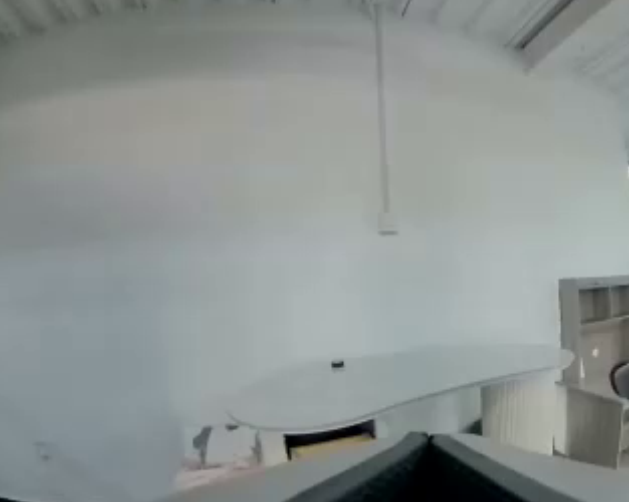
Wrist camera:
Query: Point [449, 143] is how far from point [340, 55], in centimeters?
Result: approximately 73.8 cm
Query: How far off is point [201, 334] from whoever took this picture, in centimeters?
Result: approximately 126.3 cm
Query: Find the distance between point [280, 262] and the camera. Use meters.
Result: approximately 1.313 m
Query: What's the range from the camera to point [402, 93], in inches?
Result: approximately 58.0 in
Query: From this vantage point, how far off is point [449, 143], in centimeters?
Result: approximately 143.0 cm
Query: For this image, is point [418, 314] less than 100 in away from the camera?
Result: yes
